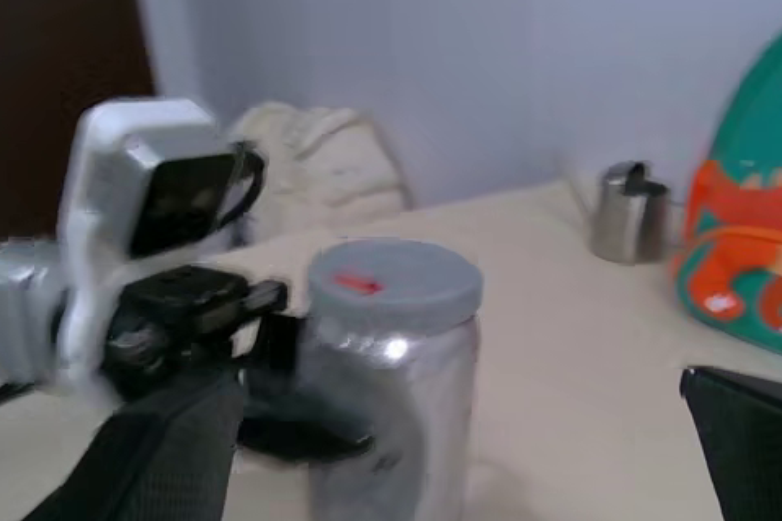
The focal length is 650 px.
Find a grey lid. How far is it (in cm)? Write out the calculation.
Pixel: (377, 284)
Edge pixels: (308, 276), (482, 293)
Size in the image = √((482 - 308)² + (293 - 276)²) = 175 px
True size ≈ 6.0 cm
Distance = focal length · true size / size in the image = 650 · 6.0 / 175 = 22.3 cm
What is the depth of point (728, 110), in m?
0.515
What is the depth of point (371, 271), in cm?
22.8
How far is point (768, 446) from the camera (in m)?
0.079
